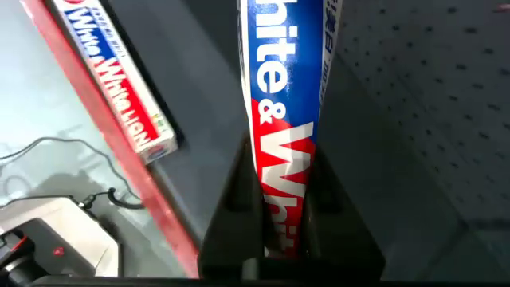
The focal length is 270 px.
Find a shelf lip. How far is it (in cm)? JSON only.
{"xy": [163, 214], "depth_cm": 25.3}
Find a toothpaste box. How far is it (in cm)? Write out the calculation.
Location: (147, 130)
Endpoints: (98, 83), (134, 63)
Apparent span = √((134 - 98)² + (83 - 63)²) = 41 px
Actual span ≈ 3.7 cm
Distance = focal length · actual span / apparent span = 270 · 3.7 / 41 = 24.4 cm
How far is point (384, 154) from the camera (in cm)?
35.4
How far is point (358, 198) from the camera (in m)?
0.321
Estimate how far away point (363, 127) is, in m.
0.358
